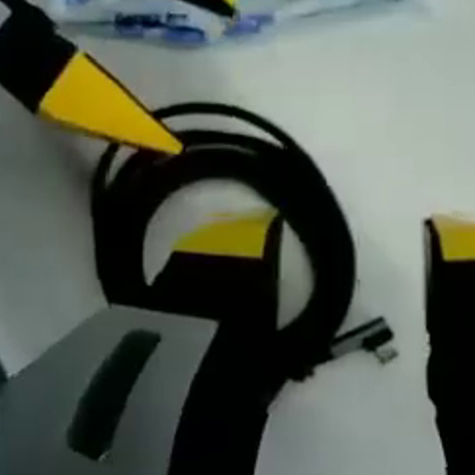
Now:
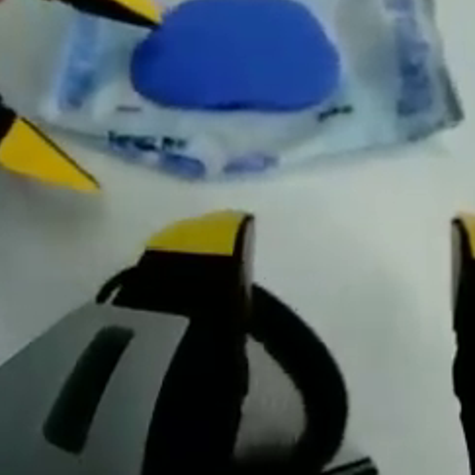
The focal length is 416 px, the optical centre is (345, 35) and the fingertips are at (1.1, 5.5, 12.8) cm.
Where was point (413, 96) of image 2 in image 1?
out of view
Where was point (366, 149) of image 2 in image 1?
[356, 6]
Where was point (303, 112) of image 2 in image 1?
out of view
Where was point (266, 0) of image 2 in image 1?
out of view
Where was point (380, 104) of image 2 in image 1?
out of view
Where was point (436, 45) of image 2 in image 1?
out of view
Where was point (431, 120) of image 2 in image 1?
out of view
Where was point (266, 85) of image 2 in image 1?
out of view
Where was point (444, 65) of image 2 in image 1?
out of view
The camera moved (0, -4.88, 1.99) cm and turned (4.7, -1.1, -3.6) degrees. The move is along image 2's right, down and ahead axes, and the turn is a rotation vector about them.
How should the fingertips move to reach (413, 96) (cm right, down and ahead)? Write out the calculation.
In image 1: out of view, so can't triangulate
Depth by eye ≈ 19.1 cm
Right of the camera = (x - centre x) * depth / focal length = (413 - 345) * 19.1 / 416 = 3.1 cm
Down from the camera = (y - centre y) * depth / focal length = (96 - 35) * 19.1 / 416 = 2.8 cm
From the fingertips = (right, down, depth) - fingertips = (3.1, 2.8, 19.1) - (1.1, 5.5, 12.8) = (2.0, -2.7, 6.3) cm
Between the fingers? no
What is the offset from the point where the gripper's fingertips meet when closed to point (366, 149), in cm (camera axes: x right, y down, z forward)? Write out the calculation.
In image 1: (356, 6)
Lens distortion: small
With the camera's turn undone = (356, 6) rotated by (-4.7, 1.1, 3.6) degrees = (365, 41)
Parallax in y = 41 - 149 = -108 px
Pixels from centre = 41 - 35 = 6 px
Depth = (focal length * move down - pixels from centre * move ahead) / parallax = (416 * (-4.88) - 6 * 1.99) / (-108) = (-2030.08 - 11.94) / (-108) = -2042.02 / (-108) = 18.9 cm
Right of the camera = (x - centre x) * depth / focal length = (366 - 345) * 18.9 / 416 = 1.0 cm
Down from the camera = (y - centre y) * depth / focal length = (149 - 35) * 18.9 / 416 = 5.2 cm
From the fingertips = (right, down, depth) - fingertips = (1.0, 5.2, 18.9) - (1.1, 5.5, 12.8) = (-0.1, -0.3, 6.1) cm
Between the fingers? no
